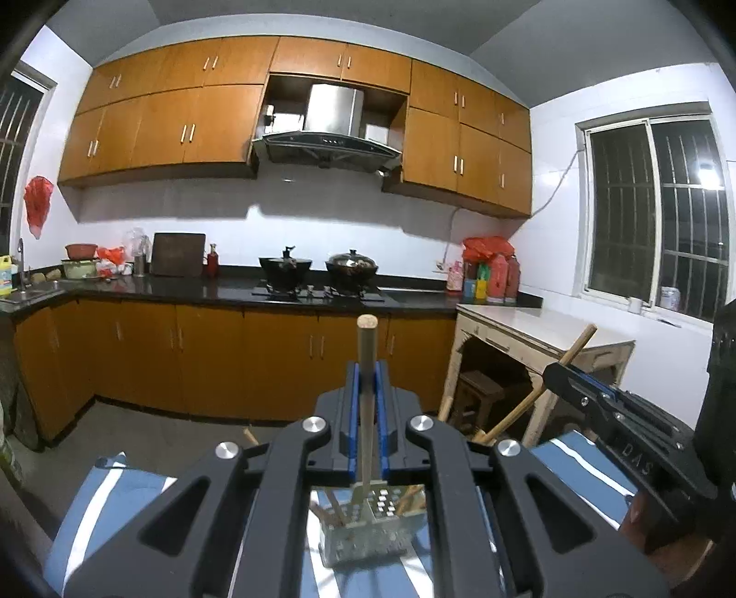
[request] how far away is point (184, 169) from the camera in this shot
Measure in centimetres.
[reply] 133.4
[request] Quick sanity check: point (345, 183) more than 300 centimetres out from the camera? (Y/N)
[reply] N
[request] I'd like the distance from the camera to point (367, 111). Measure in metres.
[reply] 1.751
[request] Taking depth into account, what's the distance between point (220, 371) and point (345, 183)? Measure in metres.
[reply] 1.445
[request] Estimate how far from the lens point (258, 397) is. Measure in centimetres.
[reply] 140.4
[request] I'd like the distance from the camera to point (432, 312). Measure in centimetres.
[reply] 155.6
